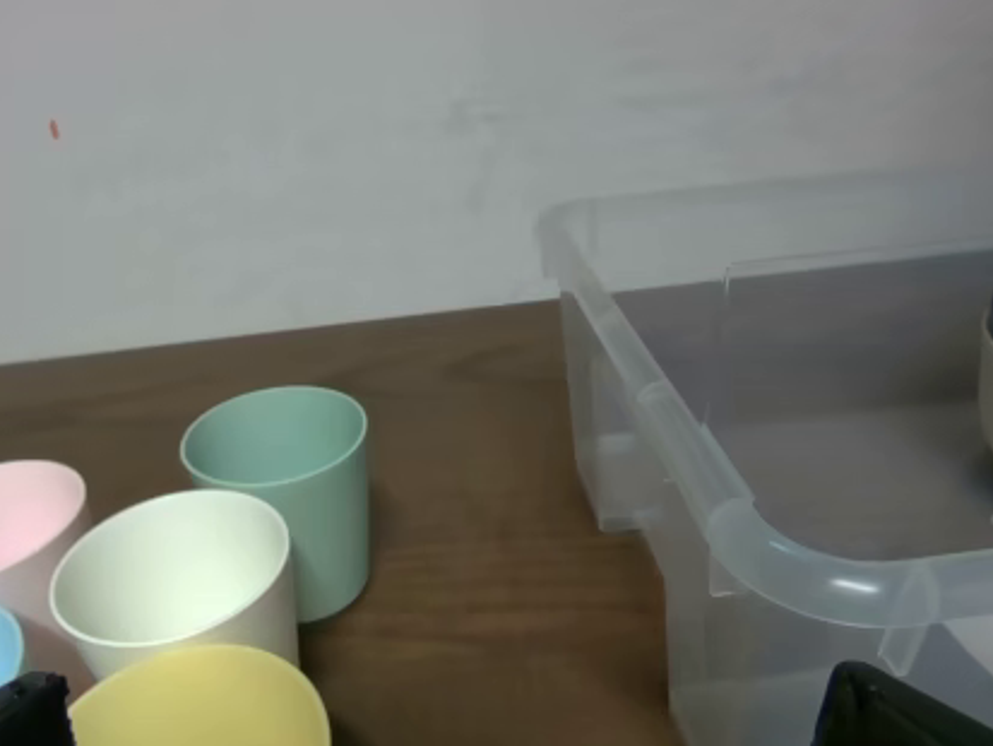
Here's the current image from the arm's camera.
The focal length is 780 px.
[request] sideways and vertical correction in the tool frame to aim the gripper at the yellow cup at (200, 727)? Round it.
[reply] The gripper should go 7 cm left and 10 cm down.
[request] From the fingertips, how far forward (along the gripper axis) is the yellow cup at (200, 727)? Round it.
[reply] 9 cm along the approach axis.
